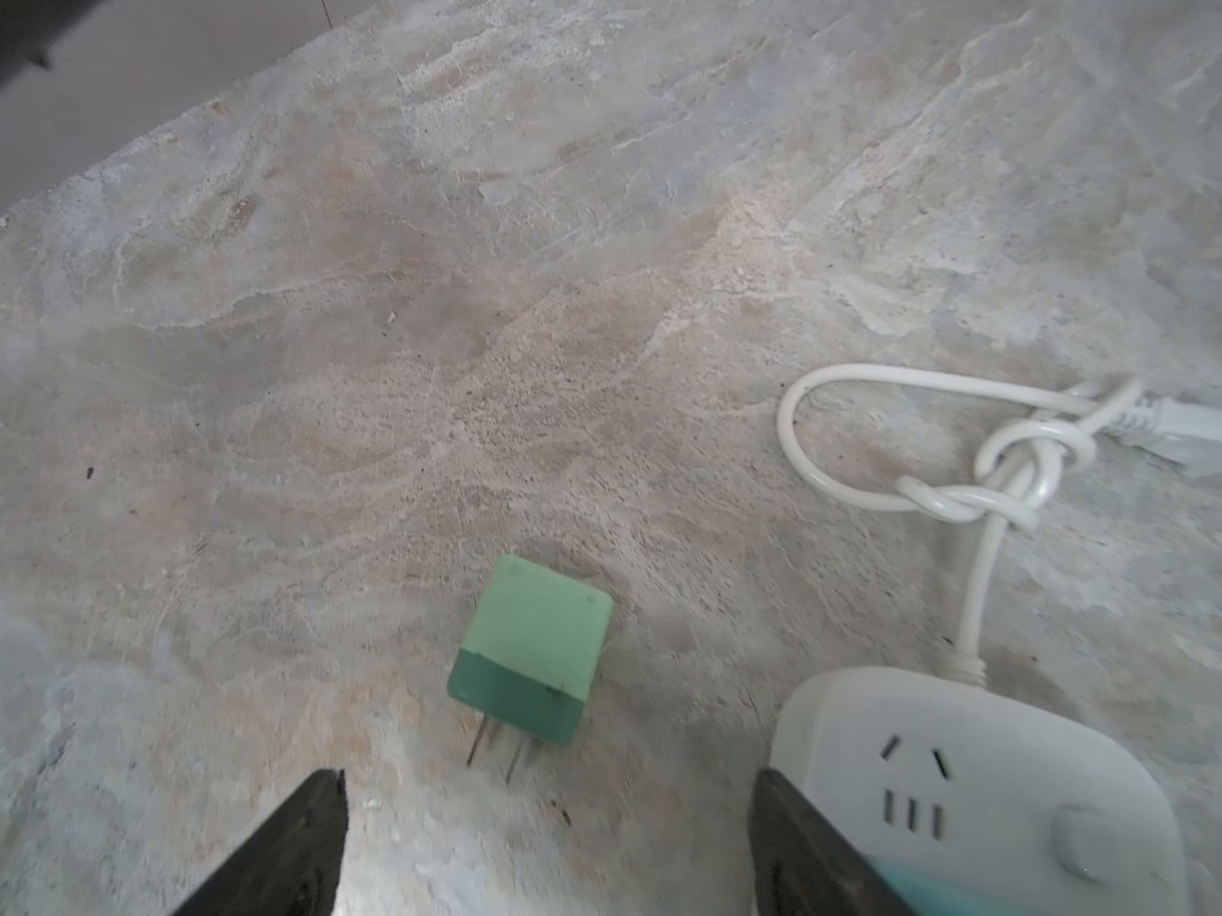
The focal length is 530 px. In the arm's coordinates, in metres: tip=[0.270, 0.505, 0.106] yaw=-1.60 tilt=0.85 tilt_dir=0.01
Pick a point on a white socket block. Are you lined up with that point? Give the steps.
White socket block: at (967, 791)
Going straight down, the gripper lands at: (537, 767)
Gap right in the picture ≈ 0.120 m
Gap up in the picture ≈ -0.004 m
Picture right, in the arm's axes = (cos(yaw), sin(yaw)) = (cos(-1.60), sin(-1.60)) = (-0.029, -1.000)
Picture up, in the arm's axes = (-sin(yaw), cos(yaw)) = (1.000, -0.029)
Move = gap right × picture right + gap up × picture up = 0.120 × (-0.029, -1.000) + (-0.004) × (1.000, -0.029) = (-0.007, -0.120) m
Goal = tip + move = (0.270, 0.505) + (-0.007, -0.120) = (0.263, 0.385) m
Distance to move = √((-0.007)² + (-0.120)²) = 0.120 m
Lined up (within 0.02 m)? 0.120 ≥ 0.02, so no
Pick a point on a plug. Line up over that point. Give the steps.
Plug: at (529, 648)
Going straight down, the gripper lands at: (537, 767)
Gap right in the picture ≈ -0.002 m
Gap up in the picture ≈ 0.032 m
Picture right, in the arm's axes = (cos(yaw), sin(yaw)) = (cos(-1.60), sin(-1.60)) = (-0.029, -1.000)
Picture up, in the arm's axes = (-sin(yaw), cos(yaw)) = (1.000, -0.029)
Move = gap right × picture right + gap up × picture up = -0.002 × (-0.029, -1.000) + 0.032 × (1.000, -0.029) = (0.032, 0.001) m
Goal = tip + move = (0.270, 0.505) + (0.032, 0.001) = (0.302, 0.506) m
Distance to move = √(0.032² + 0.001²) = 0.032 m
Lined up already (within 0.02 m)? 0.032 ≥ 0.02, so no
